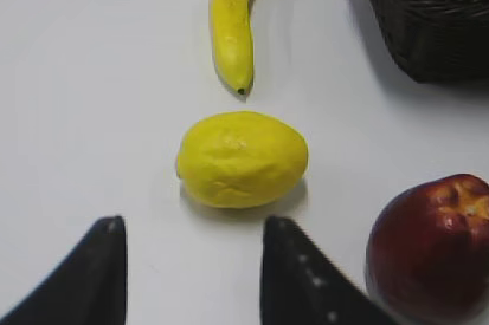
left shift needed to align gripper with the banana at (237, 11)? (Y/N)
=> N
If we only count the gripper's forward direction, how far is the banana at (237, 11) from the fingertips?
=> 14.9 inches
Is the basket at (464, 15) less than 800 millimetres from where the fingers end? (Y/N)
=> Y
